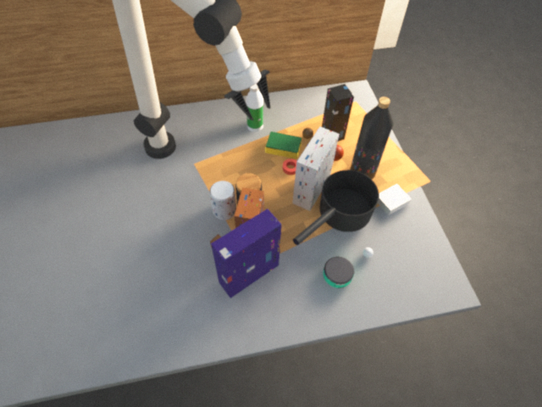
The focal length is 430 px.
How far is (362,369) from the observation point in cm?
179.3

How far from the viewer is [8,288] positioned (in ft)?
3.889

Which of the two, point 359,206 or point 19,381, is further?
point 359,206

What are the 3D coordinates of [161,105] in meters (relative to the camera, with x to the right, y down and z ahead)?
(-0.348, -0.310, 1.356)

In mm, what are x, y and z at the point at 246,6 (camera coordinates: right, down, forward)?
(-78, -634, 1377)

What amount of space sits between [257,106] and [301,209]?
1.259ft

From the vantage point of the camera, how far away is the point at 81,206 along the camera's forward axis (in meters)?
1.344

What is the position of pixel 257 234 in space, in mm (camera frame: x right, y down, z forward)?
(-34, 75, 1033)

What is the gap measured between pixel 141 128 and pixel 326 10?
0.736 m

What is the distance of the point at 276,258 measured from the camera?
1.186 meters

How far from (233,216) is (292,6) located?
2.364ft

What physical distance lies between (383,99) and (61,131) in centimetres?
111.1

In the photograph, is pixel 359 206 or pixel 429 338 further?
pixel 429 338

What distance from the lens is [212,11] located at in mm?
939

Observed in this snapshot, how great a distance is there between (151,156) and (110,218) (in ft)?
0.849

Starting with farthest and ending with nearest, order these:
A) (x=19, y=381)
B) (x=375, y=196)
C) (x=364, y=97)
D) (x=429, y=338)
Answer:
1. (x=429, y=338)
2. (x=364, y=97)
3. (x=375, y=196)
4. (x=19, y=381)

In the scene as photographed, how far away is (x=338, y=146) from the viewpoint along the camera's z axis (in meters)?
1.429

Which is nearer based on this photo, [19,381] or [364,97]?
[19,381]

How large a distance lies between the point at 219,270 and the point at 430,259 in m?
0.623

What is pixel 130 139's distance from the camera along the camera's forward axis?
4.944ft

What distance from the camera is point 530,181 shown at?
2.372 m

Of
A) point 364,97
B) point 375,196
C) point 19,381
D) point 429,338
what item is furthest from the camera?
point 429,338

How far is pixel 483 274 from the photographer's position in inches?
80.68
